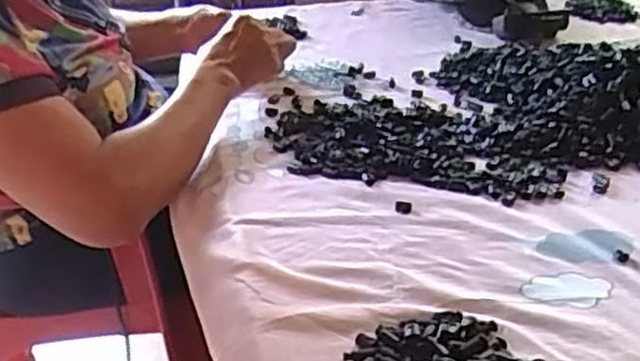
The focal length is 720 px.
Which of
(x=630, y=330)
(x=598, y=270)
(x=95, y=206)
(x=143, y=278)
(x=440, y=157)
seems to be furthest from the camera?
(x=143, y=278)

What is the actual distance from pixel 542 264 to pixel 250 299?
0.229 meters

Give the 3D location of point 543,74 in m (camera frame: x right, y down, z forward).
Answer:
(0.253, -0.118, 0.829)

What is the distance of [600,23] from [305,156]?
0.611m

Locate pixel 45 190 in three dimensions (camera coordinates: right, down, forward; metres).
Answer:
(-0.237, 0.010, 0.617)

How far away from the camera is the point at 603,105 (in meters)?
0.737

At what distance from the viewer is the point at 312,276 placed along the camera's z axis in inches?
21.53

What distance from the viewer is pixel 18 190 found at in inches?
24.88

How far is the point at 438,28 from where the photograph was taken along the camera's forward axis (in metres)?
1.138

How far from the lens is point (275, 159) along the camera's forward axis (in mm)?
725

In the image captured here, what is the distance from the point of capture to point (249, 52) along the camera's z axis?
2.707ft

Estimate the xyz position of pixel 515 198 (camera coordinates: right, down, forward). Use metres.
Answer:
(0.176, 0.017, 0.646)

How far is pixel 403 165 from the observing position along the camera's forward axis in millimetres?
691

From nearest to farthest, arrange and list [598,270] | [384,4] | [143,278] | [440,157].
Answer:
[598,270], [440,157], [143,278], [384,4]

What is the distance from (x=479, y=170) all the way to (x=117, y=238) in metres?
0.344

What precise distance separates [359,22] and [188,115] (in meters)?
0.510

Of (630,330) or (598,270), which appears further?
(598,270)

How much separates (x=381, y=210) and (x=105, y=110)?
311 millimetres

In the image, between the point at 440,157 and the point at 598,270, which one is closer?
the point at 598,270

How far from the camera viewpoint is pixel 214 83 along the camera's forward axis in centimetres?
77.0

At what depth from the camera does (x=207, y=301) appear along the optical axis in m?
0.573

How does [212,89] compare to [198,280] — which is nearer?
[198,280]

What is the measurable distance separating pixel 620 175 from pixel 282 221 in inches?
12.74
